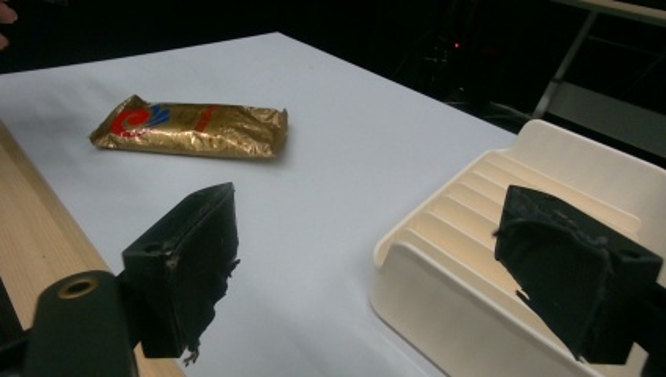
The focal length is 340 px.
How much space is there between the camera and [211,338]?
0.719 feet

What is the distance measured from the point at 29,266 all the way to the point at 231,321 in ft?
0.56

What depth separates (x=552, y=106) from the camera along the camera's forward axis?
1.59 m

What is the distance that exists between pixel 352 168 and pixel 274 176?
8.8 centimetres

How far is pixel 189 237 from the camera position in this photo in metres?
0.07

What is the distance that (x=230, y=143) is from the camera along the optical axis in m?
0.35

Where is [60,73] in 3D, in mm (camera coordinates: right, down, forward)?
(-383, -162, 477)

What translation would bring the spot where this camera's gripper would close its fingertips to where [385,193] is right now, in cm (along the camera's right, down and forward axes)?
(4.6, 0.0, 24.1)

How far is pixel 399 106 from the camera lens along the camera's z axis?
20.53 inches

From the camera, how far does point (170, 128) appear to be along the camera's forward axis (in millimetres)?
356

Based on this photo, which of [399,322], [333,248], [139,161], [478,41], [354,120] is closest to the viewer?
[399,322]

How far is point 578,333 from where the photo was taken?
6.7cm

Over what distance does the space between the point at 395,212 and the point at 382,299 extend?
12.3 cm

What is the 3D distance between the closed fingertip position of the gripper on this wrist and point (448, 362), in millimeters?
146

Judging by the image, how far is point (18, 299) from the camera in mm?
239

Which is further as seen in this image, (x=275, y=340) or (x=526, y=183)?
(x=526, y=183)

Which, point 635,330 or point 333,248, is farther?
point 333,248

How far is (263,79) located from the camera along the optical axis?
53.9cm

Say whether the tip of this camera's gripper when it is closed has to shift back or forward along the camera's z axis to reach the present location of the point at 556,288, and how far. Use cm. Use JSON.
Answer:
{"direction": "back", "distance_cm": 4.0}

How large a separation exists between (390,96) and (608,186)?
12.73 inches

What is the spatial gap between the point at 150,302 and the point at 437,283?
14.3 cm

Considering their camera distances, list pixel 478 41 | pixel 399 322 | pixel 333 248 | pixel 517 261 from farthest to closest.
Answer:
pixel 478 41 → pixel 333 248 → pixel 399 322 → pixel 517 261

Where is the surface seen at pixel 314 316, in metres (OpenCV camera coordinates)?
(-0.012, 0.090, 0.239)

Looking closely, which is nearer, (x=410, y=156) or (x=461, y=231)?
(x=461, y=231)

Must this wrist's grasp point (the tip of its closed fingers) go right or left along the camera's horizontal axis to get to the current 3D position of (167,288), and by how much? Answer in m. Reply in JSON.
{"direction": "left", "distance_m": 0.041}

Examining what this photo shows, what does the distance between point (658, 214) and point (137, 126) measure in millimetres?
464

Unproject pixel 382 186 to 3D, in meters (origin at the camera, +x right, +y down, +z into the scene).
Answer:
(0.053, -0.002, 0.362)
